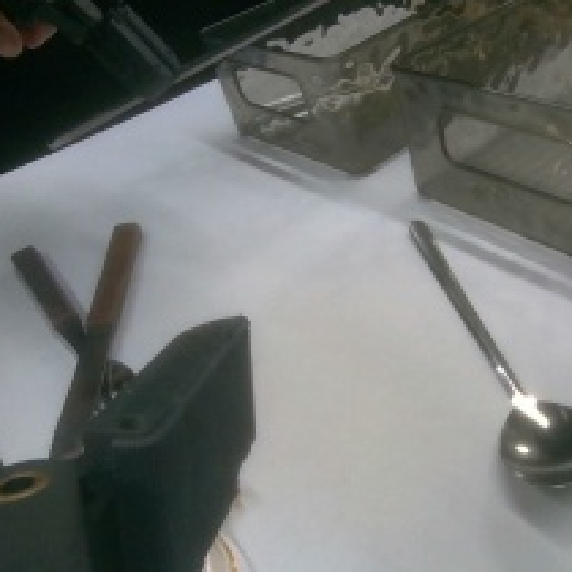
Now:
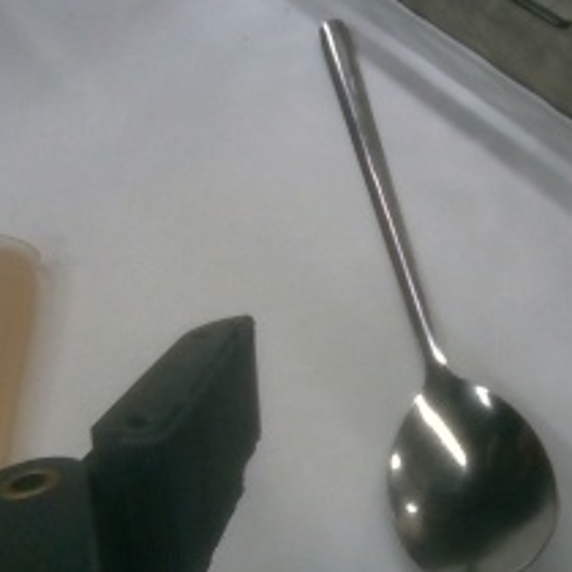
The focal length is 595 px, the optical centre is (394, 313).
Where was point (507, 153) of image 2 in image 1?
[542, 282]
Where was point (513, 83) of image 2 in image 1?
[538, 246]
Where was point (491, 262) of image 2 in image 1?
[543, 339]
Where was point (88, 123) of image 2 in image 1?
[253, 287]
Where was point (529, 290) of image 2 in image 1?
[571, 351]
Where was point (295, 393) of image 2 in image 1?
[424, 422]
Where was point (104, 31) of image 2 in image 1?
[258, 237]
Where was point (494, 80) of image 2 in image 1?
[525, 245]
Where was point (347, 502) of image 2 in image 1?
[472, 480]
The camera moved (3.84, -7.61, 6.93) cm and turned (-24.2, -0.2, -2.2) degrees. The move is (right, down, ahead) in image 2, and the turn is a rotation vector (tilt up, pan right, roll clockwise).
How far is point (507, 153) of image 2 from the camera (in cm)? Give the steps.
Same point in image 1: (542, 282)
Lens distortion: small
Corrected for the turn = (542, 282) rotated by (24.2, 0.2, 2.2) degrees = (569, 14)
Disparity in y = 14 − 153 = -139 px
Pixels from centre = 14 − 313 = -299 px
Depth = (focal length × move down − pixels from centre × move ahead) ÷ disparity = (595 × (-7.61) − (-299) × 6.93) ÷ (-139) = (-4527.95 − (-2072.07)) ÷ (-139) = -2455.88 ÷ (-139) = 17.7 cm
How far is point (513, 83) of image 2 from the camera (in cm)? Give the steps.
Same point in image 1: (538, 246)
Lens distortion: small
Corrected for the turn = (538, 246) rotated by (24.2, 0.2, 2.2) degrees = (571, -32)
Disparity in y = -32 − 83 = -115 px
Pixels from centre = -32 − 313 = -345 px
Depth = (focal length × move down − pixels from centre × move ahead) ÷ disparity = (595 × (-7.61) − (-345) × 6.93) ÷ (-115) = (-4527.95 − (-2390.85)) ÷ (-115) = -2137.1 ÷ (-115) = 18.6 cm
